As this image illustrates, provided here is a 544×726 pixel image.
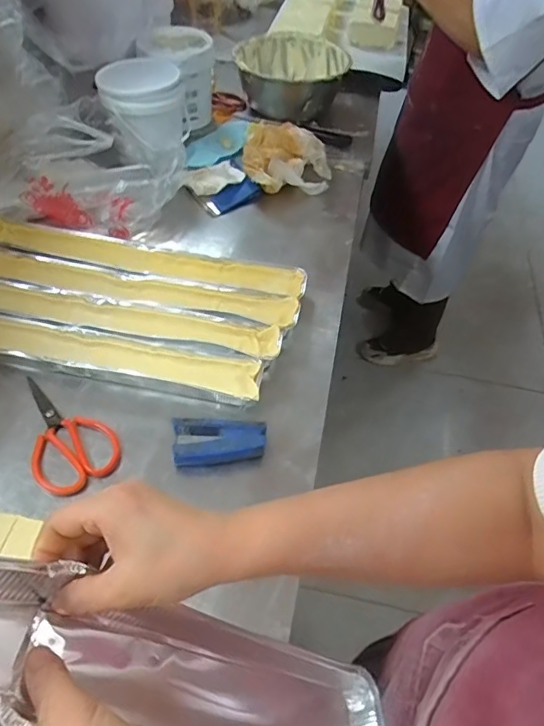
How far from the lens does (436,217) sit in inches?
51.23

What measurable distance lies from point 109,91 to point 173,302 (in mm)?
482

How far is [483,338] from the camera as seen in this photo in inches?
72.13

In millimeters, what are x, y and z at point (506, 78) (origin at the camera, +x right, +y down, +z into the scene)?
(418, -506, 911)

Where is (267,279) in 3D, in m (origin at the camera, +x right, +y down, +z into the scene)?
(-0.007, -0.139, 0.849)

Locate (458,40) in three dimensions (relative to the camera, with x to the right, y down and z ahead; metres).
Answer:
(0.342, -0.592, 0.941)

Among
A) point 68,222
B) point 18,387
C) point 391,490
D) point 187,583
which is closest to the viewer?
point 187,583

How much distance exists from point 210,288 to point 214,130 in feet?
1.793

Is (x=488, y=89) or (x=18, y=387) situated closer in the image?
(x=18, y=387)

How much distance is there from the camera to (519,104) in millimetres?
1082

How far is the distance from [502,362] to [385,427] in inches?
22.29

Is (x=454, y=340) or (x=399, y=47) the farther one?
(x=454, y=340)

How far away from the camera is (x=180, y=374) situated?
733 millimetres

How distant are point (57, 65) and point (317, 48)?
2.047ft

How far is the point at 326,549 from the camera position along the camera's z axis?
308 millimetres

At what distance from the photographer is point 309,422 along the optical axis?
693mm

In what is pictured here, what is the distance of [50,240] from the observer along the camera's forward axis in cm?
87.7

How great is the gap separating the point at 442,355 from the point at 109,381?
1.392 metres

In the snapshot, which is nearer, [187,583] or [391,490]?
[187,583]

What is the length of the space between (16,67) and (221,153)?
0.404m

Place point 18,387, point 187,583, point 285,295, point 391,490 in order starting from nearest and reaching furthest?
point 187,583 < point 391,490 < point 18,387 < point 285,295

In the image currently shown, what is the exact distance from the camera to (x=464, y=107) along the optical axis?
108.6 centimetres

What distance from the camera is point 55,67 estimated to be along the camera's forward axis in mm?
1024
